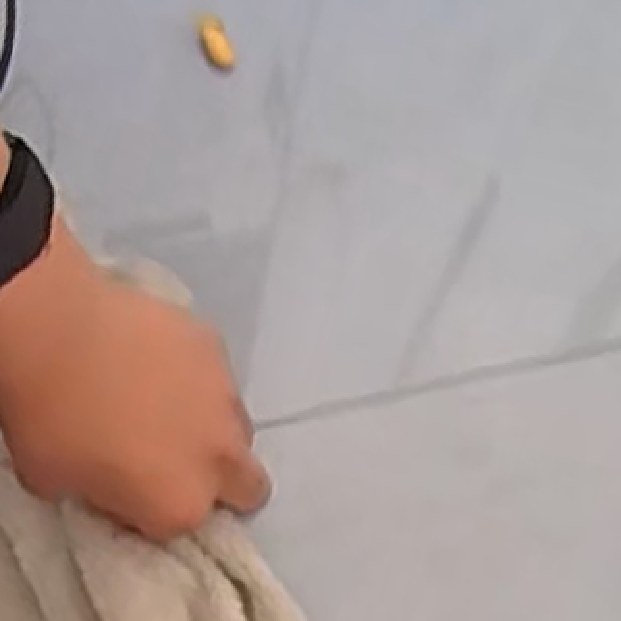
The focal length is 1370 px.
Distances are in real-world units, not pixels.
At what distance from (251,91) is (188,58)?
0.116 feet

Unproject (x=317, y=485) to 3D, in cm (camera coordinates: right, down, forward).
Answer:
(0.2, 7.3, 58.8)

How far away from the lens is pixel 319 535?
583 mm

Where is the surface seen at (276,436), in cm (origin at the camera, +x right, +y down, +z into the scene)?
(-1.5, 5.4, 59.6)

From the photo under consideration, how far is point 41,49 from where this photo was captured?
25.51 inches

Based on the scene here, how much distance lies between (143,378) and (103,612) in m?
0.095

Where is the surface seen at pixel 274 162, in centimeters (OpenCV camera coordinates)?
(-1.7, -7.1, 66.1)

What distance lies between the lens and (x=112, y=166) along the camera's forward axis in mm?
659

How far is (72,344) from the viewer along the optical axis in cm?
48.1

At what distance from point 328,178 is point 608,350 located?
0.501 feet

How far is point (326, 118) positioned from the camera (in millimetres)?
668

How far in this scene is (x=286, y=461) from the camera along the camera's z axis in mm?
588

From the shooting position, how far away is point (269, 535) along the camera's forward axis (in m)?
0.583

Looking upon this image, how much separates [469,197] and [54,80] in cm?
20.8

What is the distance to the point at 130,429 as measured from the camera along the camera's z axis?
50.7 cm

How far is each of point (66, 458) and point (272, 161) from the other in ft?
0.691

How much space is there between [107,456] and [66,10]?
0.843 feet

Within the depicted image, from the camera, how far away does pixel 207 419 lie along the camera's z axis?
0.528 meters
